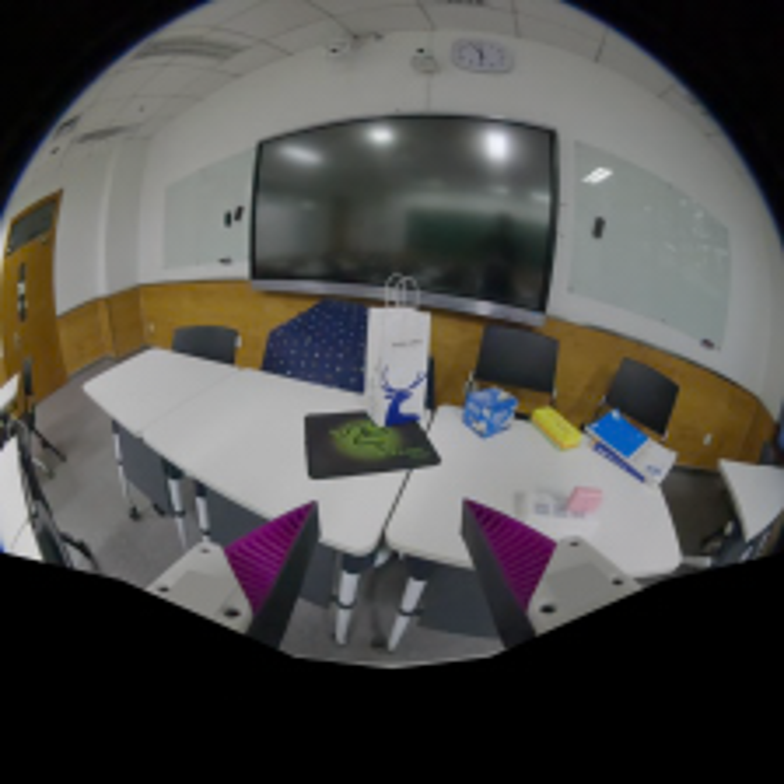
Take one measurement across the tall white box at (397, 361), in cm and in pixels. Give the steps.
Real size ≈ 29.0 cm
Endpoints: (397, 306), (397, 421)
Apparent size = 421 − 306 = 115 px
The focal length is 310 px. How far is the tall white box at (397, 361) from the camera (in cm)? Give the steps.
Distance from the camera = focal length × real size ÷ apparent size = 310 × 29.0 ÷ 115 = 78.2 cm
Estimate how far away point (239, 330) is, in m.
2.25
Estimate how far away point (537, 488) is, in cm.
60.3
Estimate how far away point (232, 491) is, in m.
0.53
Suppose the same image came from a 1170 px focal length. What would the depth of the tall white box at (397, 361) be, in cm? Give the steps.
Distance from the camera = focal length × real size ÷ apparent size = 1170 × 29.0 ÷ 115 = 295.0 cm
